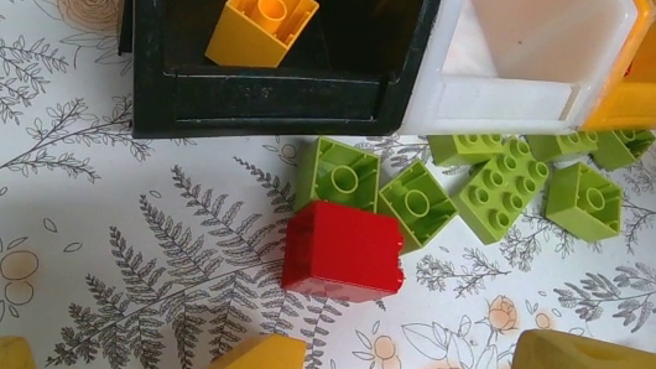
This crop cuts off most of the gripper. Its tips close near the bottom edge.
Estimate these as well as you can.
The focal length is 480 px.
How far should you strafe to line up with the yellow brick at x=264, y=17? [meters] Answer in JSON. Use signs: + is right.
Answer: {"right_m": -0.002}
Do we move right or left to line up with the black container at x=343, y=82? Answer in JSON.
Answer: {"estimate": "right"}
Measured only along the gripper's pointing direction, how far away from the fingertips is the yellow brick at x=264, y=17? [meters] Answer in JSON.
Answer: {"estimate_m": 0.142}
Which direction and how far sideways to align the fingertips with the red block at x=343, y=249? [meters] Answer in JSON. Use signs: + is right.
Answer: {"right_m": 0.029}
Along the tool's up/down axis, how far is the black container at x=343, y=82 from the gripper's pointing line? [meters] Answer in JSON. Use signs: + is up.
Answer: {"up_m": 0.020}
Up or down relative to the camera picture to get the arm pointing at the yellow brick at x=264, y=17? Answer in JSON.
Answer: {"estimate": "up"}
